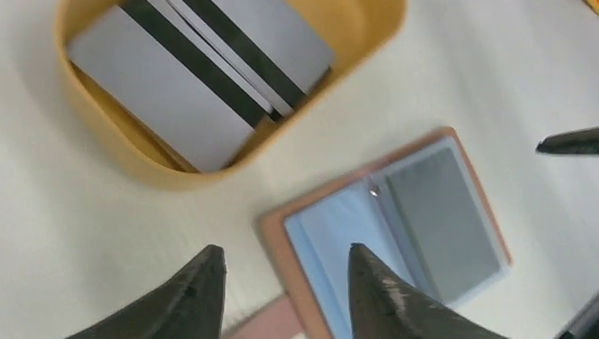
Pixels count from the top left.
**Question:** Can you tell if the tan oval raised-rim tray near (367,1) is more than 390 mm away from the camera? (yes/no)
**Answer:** no

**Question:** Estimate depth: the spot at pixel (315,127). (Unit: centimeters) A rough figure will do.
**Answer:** 28 cm

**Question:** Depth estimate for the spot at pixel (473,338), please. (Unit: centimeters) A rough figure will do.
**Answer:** 8 cm

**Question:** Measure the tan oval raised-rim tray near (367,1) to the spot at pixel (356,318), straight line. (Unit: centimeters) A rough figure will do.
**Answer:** 23 cm

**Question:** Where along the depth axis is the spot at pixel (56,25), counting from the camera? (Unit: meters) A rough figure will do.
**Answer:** 0.18 m

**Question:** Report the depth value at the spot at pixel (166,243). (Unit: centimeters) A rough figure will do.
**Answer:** 22 cm

